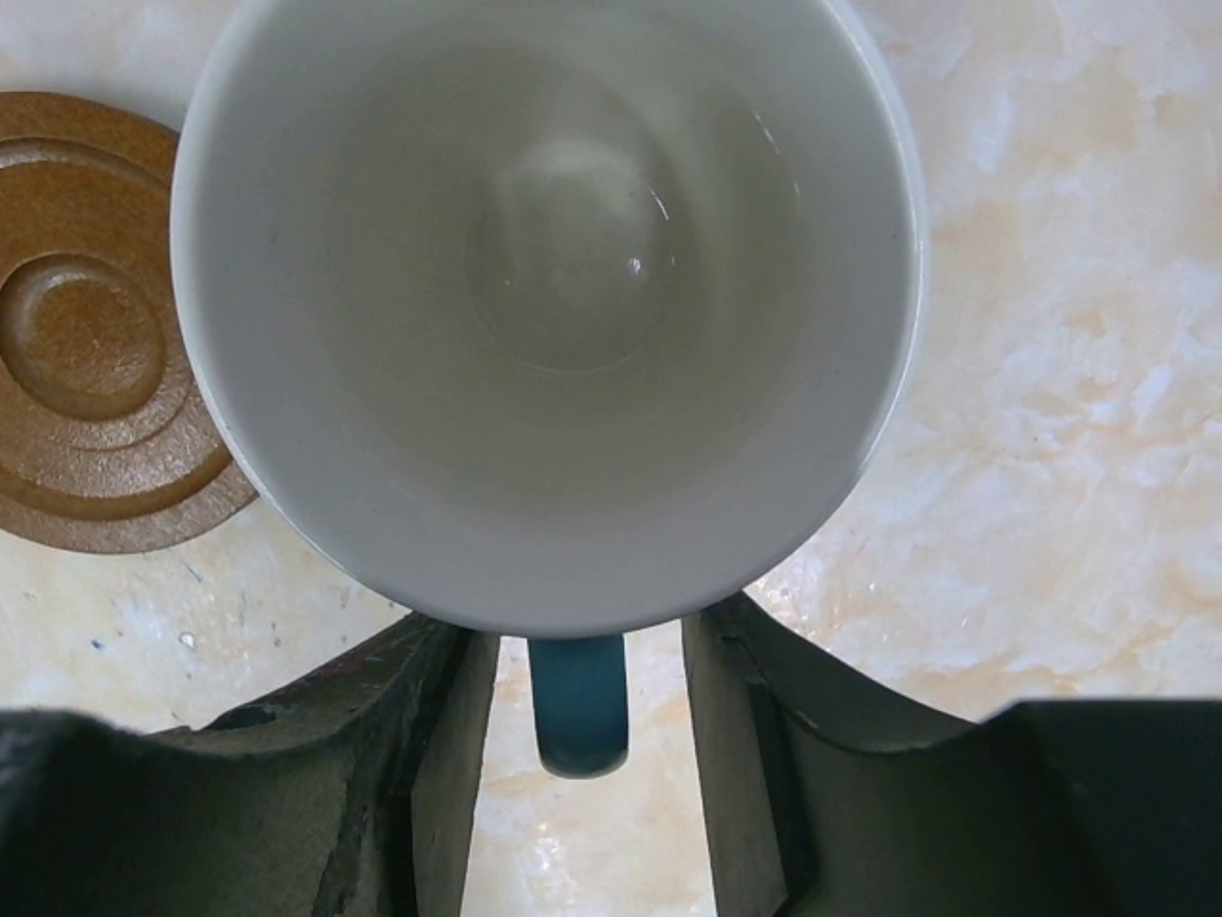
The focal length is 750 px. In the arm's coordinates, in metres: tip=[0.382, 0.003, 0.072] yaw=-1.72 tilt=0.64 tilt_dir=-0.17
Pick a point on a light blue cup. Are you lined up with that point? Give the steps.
Light blue cup: at (548, 281)
Spot straight below the gripper: (592, 566)
Gap right in the image ≈ -0.010 m
Gap up in the image ≈ 0.055 m
Image right, in the arm's axes = (cos(yaw), sin(yaw)) = (cos(-1.72), sin(-1.72)) = (-0.149, -0.989)
Image up, in the arm's axes = (-sin(yaw), cos(yaw)) = (0.989, -0.149)
Move = gap right × image right + gap up × image up = -0.010 × (-0.149, -0.989) + 0.055 × (0.989, -0.149) = (0.056, 0.002) m
Goal = tip + move = (0.382, 0.003) + (0.056, 0.002) = (0.438, 0.005) m
Length of the move = √(0.056² + 0.002²) = 0.056 m
Lined up (within 0.02 m)? 0.056 ≥ 0.02, so no
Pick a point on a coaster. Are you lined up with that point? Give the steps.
Coaster: at (117, 467)
Spot straight below the gripper: (592, 566)
Gap right in the image ≈ -0.121 m
Gap up in the image ≈ 0.009 m
Image right, in the arm's axes = (cos(yaw), sin(yaw)) = (cos(-1.72), sin(-1.72)) = (-0.149, -0.989)
Image up, in the arm's axes = (-sin(yaw), cos(yaw)) = (0.989, -0.149)
Move = gap right × image right + gap up × image up = -0.121 × (-0.149, -0.989) + 0.009 × (0.989, -0.149) = (0.027, 0.118) m
Goal = tip + move = (0.382, 0.003) + (0.027, 0.118) = (0.409, 0.121) m
Length of the move = √(0.027² + 0.118²) = 0.121 m
Lined up (within 0.02 m)? 0.121 ≥ 0.02, so no
